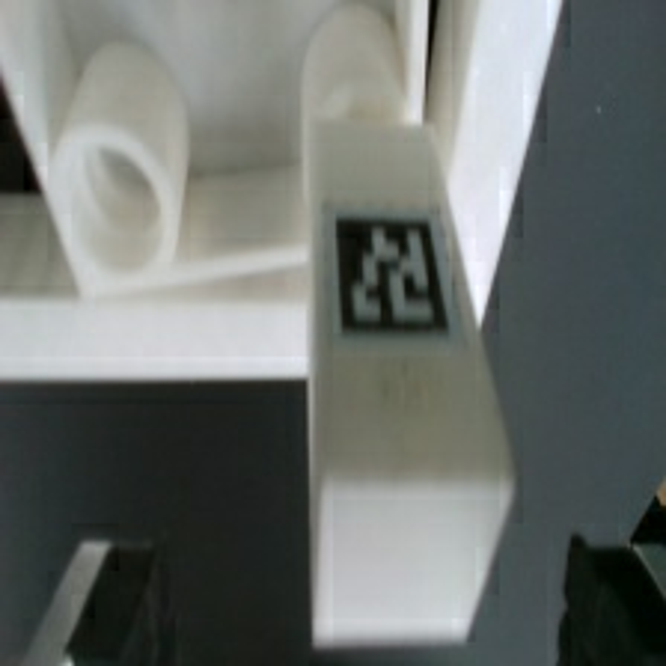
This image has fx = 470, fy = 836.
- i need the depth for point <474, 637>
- I'd say 13 in.
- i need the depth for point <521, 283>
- I'd say 8 in.
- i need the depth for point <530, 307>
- I'd say 8 in.
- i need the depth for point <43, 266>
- I'd say 6 in.
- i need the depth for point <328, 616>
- I'd say 3 in.
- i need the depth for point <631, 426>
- I'd say 9 in.
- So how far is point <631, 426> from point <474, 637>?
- It comes to 5 in.
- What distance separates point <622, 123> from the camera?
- That's 6 in.
